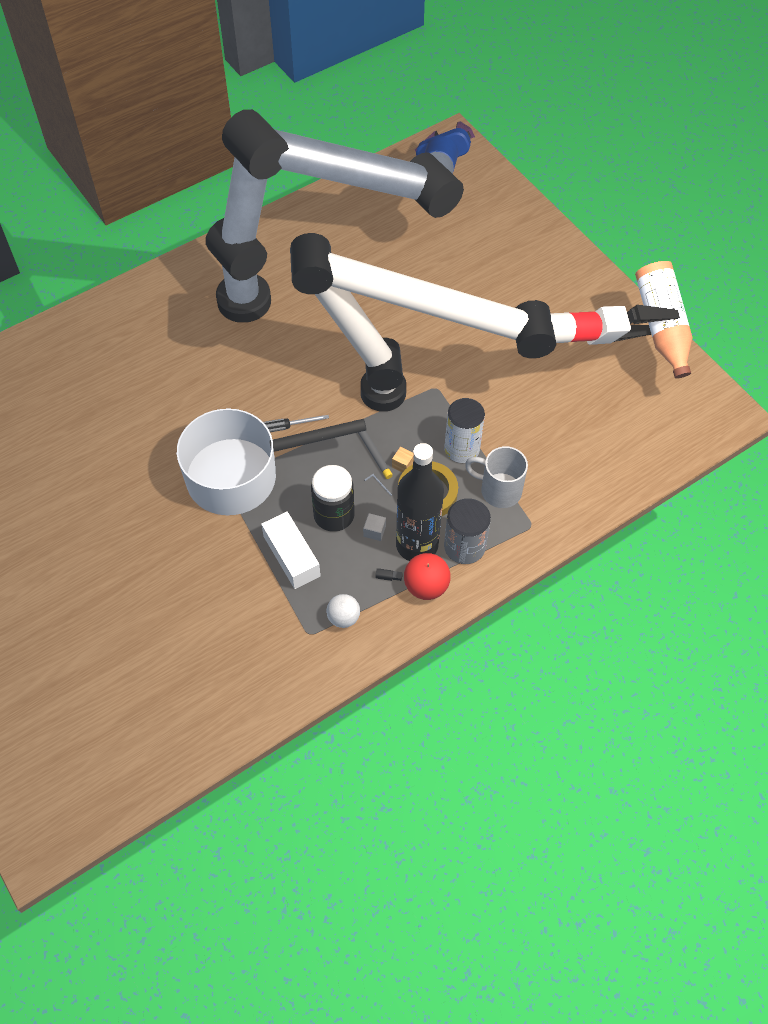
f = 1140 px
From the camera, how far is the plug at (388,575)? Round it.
That's 6 ft.

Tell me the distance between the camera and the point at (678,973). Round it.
I'd estimate 8 ft.

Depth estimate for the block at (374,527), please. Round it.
Depth: 7 ft.

